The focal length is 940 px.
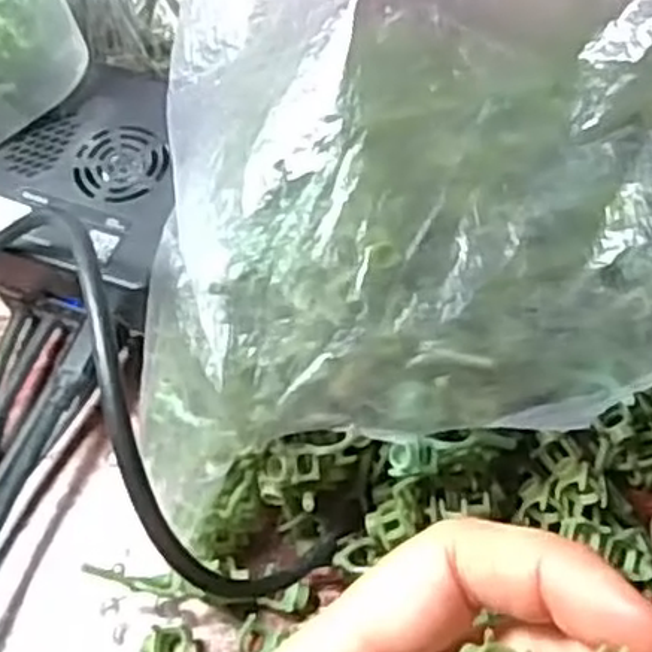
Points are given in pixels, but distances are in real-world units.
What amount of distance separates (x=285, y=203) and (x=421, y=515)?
0.10 meters

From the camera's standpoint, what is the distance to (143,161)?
0.29 metres

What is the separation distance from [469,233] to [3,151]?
0.15m

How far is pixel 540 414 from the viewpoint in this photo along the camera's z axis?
0.24m

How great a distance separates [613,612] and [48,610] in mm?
170

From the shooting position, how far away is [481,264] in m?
0.23

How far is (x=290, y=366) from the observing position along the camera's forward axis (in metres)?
0.23

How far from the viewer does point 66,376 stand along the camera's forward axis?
11.28 inches

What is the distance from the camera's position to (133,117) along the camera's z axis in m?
0.30

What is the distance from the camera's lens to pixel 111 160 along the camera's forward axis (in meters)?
0.29

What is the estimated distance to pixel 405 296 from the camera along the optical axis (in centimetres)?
23.1

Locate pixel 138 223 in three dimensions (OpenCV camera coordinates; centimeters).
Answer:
(-5.6, -3.2, 28.2)

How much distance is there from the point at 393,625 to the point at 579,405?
3.02 inches

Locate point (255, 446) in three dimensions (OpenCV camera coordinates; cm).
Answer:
(-1.8, 3.0, 24.5)

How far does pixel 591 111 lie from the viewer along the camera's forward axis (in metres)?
0.24

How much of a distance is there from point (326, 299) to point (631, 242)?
0.08m

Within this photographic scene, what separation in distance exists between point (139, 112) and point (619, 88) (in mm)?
152

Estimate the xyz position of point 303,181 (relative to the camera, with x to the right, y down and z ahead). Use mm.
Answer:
(-5, -36, 228)
